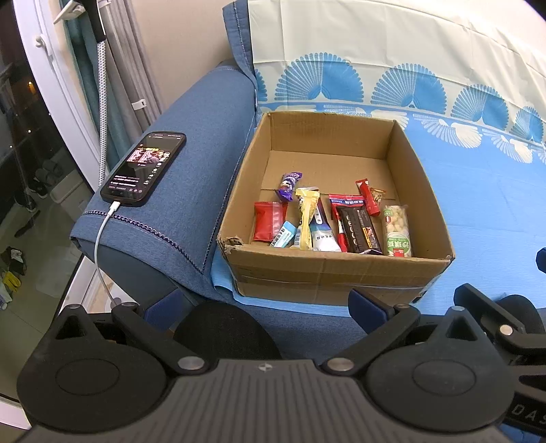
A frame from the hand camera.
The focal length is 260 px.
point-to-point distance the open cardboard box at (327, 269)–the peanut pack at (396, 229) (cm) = 15.8
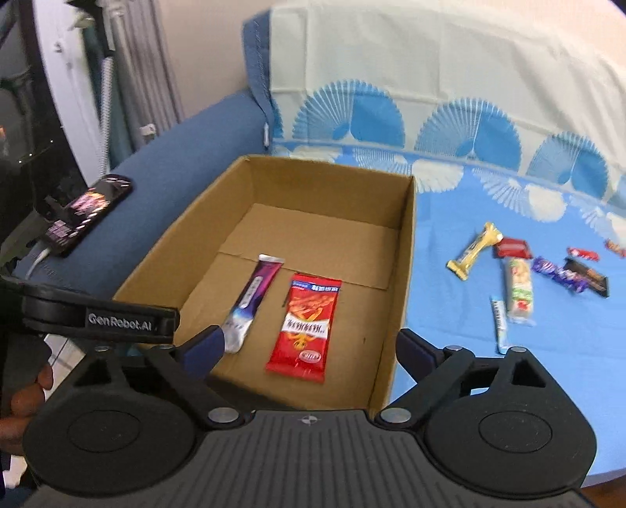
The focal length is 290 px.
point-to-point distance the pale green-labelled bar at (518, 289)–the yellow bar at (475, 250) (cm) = 9.6
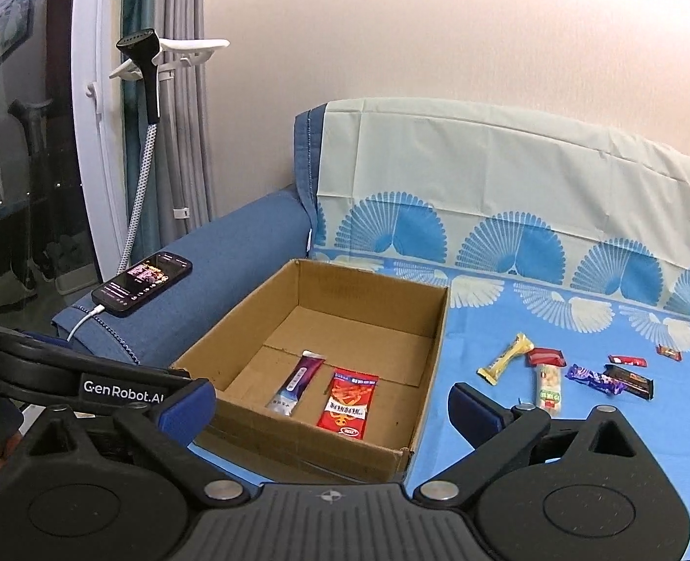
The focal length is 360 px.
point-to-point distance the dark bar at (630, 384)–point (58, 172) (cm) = 175.2
